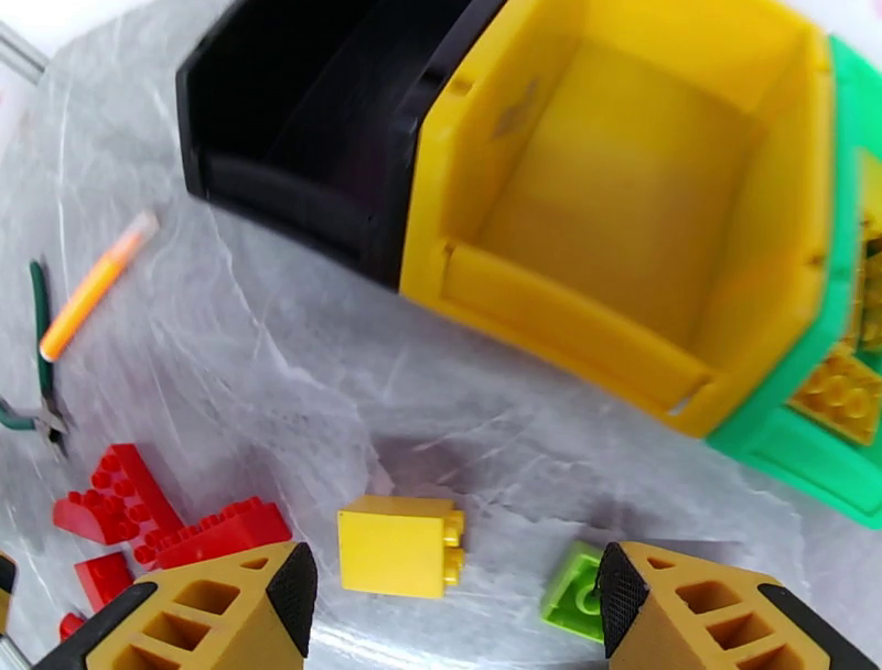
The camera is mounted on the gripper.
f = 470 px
From the black bin located at (308, 96) to the yellow bin located at (623, 186): what is the 3D move in camera-relative left/right, up/down and forward/back?
=> right by 151 mm, then down by 63 mm, then back by 29 mm
Seen from the wrist camera, is moving the yellow bin located at (623, 186) toward the yellow lego located at (399, 542) a move to the right or to the left?
=> left
Tell me if the yellow lego located at (399, 542) is up or down from the black bin located at (308, 96) in this photo.
=> down
